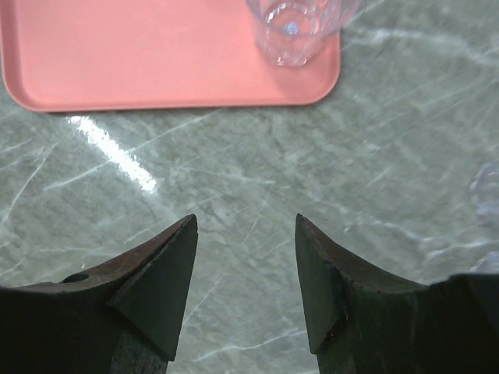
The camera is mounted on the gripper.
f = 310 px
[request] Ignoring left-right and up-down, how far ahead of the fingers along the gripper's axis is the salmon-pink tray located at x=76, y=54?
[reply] 0.195 meters
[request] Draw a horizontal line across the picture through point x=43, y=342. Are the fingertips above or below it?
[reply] above
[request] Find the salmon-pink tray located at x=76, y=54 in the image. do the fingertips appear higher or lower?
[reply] lower
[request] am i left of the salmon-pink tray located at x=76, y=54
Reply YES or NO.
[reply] NO
